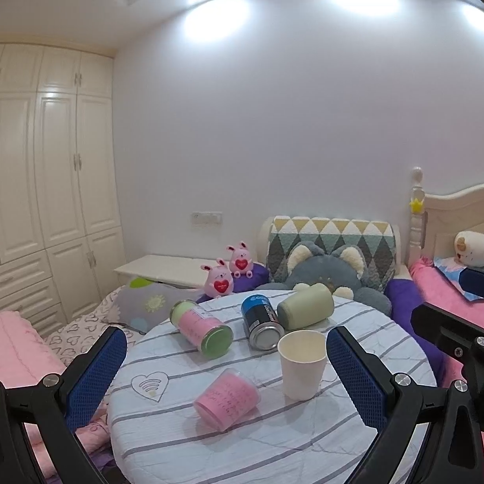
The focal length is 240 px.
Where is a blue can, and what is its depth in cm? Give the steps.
Position in the image: (264, 329)
Endpoints: (245, 326), (277, 318)
Size in pixels = sqrt((277 - 245)**2 + (326 - 318)**2) = 33 px
Real size ~ 5.9 cm
Depth = focal length * real size / size in pixels = 240 * 5.9 / 33 = 42.9 cm
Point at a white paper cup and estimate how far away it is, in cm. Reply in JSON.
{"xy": [303, 348], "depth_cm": 31.8}
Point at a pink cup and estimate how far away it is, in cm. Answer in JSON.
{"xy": [231, 396], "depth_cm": 25.8}
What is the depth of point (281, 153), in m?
1.253
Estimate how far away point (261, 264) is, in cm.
126.1
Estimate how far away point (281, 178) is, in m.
1.305
